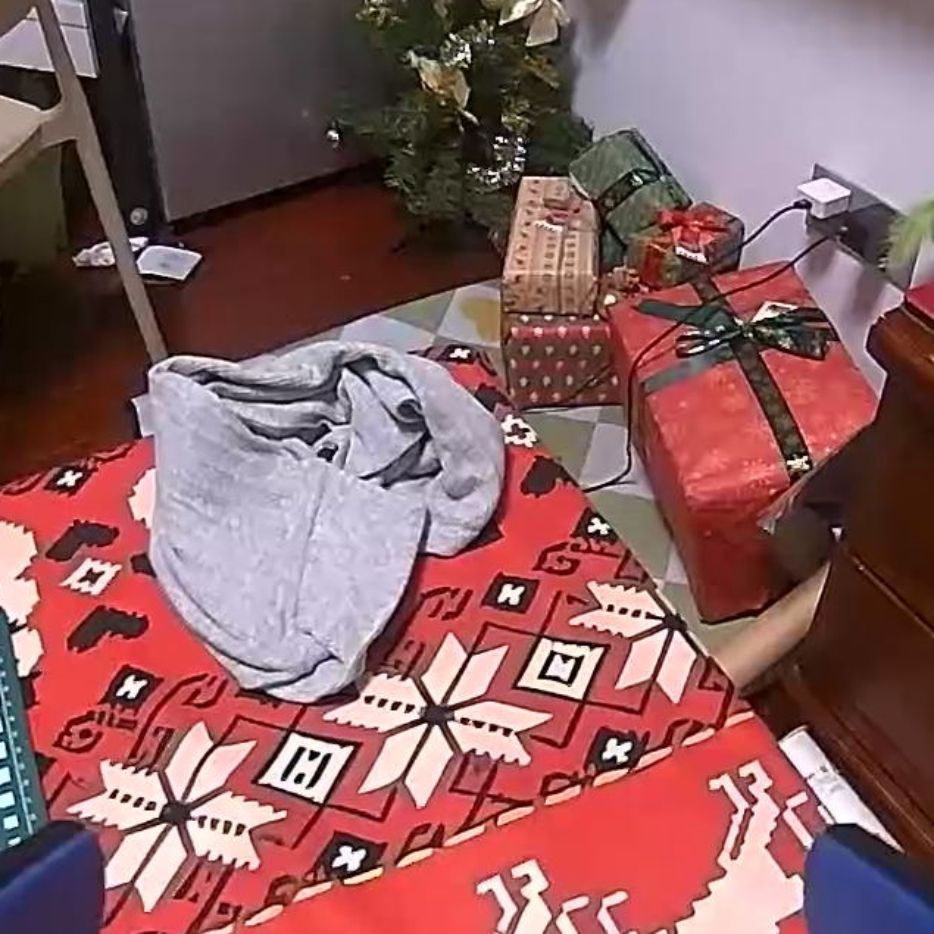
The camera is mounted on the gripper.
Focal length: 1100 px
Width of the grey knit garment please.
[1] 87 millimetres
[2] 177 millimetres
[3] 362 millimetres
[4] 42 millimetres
[2] 177 millimetres
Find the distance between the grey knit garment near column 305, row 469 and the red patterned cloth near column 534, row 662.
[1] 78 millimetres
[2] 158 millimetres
[2] 158 millimetres
